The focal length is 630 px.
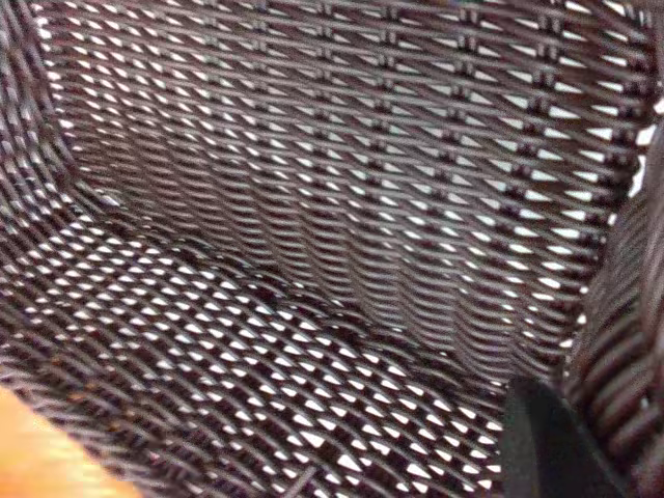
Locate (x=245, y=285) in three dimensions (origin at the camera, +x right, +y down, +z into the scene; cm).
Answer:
(-4.1, 1.6, 32.2)

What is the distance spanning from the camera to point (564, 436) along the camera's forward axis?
0.332 ft

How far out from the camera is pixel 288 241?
1.011ft

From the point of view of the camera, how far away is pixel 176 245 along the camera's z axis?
341mm

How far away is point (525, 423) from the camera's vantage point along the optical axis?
4.22 inches

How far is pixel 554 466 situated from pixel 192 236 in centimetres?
27.4

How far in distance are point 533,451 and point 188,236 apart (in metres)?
0.27

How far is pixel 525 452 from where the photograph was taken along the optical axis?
103mm

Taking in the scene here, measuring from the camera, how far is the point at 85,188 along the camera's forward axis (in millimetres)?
366

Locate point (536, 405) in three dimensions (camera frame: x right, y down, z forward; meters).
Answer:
(0.037, 0.026, 0.111)

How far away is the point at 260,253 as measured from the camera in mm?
322

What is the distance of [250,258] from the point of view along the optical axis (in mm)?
328

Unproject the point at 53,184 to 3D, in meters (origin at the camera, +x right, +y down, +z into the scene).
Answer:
(-0.154, -0.040, 0.360)

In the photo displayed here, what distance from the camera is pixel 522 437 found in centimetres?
10.8
